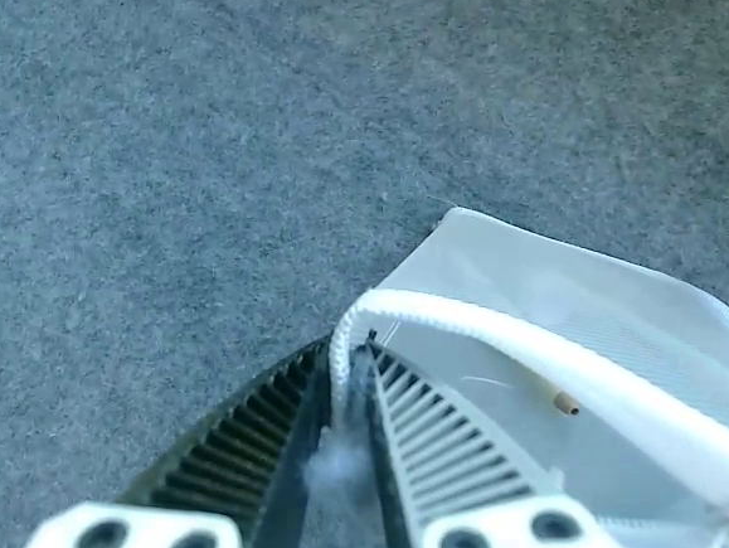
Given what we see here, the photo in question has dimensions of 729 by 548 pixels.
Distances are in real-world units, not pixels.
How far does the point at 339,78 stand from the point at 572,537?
298mm

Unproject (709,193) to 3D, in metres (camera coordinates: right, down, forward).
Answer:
(0.184, -0.043, 0.306)

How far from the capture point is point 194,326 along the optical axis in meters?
0.31

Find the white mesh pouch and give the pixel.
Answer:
(559,330)

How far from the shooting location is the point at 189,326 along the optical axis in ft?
1.01

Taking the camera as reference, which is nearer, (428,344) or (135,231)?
(428,344)

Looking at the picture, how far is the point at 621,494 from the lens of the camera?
10.30 inches

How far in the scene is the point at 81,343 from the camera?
0.31 meters

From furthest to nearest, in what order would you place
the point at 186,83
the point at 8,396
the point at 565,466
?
1. the point at 186,83
2. the point at 8,396
3. the point at 565,466

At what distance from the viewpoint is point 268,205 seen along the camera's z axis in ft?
1.05

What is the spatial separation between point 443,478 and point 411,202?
0.24 meters

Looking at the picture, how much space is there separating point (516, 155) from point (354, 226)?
0.322ft

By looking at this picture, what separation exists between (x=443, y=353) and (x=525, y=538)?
0.663 feet

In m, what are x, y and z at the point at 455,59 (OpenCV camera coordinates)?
(0.052, -0.124, 0.330)

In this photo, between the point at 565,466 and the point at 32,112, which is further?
the point at 32,112

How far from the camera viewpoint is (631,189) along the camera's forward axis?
0.31 metres

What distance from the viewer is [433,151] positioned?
0.32 meters

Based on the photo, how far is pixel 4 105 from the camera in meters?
0.34
